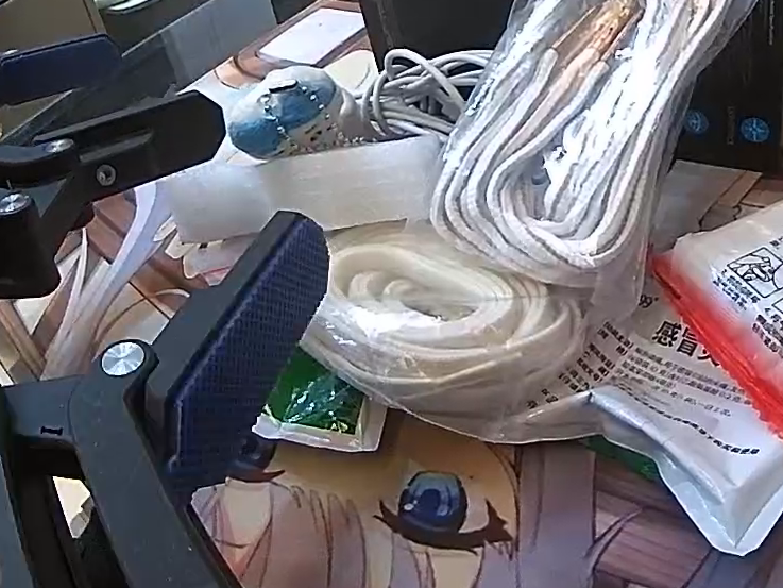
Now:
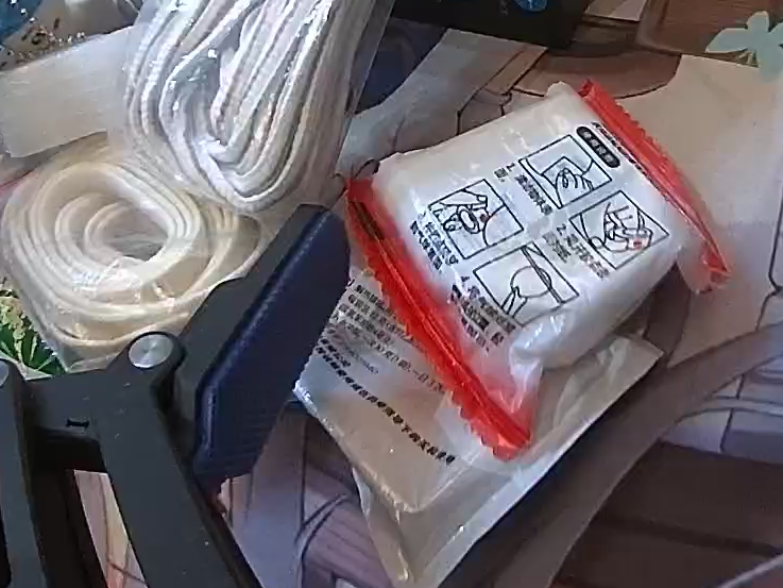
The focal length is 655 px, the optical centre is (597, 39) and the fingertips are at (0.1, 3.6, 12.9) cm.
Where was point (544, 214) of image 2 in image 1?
out of view
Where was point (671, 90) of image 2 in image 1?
out of view
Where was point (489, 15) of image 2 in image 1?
[717, 146]
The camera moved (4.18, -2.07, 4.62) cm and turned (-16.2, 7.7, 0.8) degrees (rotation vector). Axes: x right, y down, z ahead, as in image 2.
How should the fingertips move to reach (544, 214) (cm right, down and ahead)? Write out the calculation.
In image 1: out of view, so can't triangulate
Estimated depth ≈ 11.6 cm
Right of the camera = (x - centre x) · depth / focal length = (544 - 597) · 11.6 / 655 = -0.9 cm
Down from the camera = (y - centre y) · depth / focal length = (214 - 39) · 11.6 / 655 = 3.1 cm
From the fingertips = (right, down, depth) - fingertips = (-0.9, 3.1, 11.6) - (0.1, 3.6, 12.9) = (-1.0, -0.5, -1.3) cm
If I closed now, would that point be between the fingertips? yes
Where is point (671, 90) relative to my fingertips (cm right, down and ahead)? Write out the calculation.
In image 1: out of view, so can't triangulate
Estimated depth ≈ 17.3 cm
Right of the camera = (x - centre x) · depth / focal length = (671 - 597) · 17.3 / 655 = 2.0 cm
Down from the camera = (y - centre y) · depth / focal length = (90 - 39) · 17.3 / 655 = 1.3 cm
From the fingertips = (right, down, depth) - fingertips = (2.0, 1.3, 17.3) - (0.1, 3.6, 12.9) = (1.9, -2.3, 4.4) cm
If I closed now, would that point be between the fingertips? no
